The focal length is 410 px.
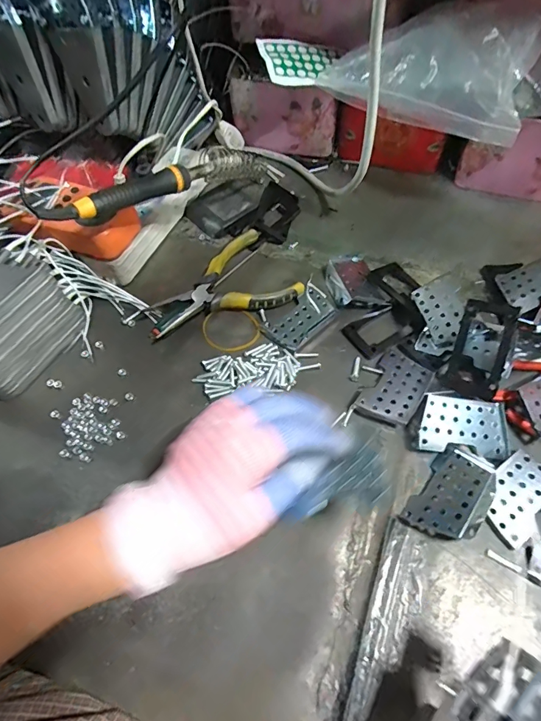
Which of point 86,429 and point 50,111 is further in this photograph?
point 50,111

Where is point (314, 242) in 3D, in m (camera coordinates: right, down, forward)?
(0.050, -0.133, 0.463)

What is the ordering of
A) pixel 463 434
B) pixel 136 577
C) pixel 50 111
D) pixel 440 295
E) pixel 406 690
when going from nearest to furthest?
pixel 136 577
pixel 406 690
pixel 463 434
pixel 440 295
pixel 50 111

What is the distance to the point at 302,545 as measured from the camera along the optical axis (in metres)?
0.30

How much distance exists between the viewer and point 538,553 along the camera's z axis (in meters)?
0.29

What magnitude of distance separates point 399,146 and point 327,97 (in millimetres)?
104

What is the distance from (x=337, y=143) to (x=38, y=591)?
55.7 cm

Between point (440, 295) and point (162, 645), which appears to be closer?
point (162, 645)

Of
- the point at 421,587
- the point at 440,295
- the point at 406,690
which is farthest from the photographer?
the point at 440,295

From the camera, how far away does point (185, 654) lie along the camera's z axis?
0.27m

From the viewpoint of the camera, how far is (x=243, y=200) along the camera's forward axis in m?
0.50

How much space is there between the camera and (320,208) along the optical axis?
1.619ft

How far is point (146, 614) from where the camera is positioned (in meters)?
0.28

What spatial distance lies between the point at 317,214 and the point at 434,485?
32.6 centimetres

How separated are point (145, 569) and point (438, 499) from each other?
0.21 m

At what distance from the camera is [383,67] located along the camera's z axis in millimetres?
424

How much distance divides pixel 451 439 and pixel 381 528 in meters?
0.09

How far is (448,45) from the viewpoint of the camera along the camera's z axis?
388mm

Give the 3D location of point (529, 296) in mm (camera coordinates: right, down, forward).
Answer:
(245, -61, 388)

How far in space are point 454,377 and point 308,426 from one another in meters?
0.17

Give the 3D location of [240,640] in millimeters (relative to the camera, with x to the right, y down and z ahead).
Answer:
(-20, 187, 273)

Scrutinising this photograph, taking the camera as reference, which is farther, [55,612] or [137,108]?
[137,108]

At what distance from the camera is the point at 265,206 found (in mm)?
490
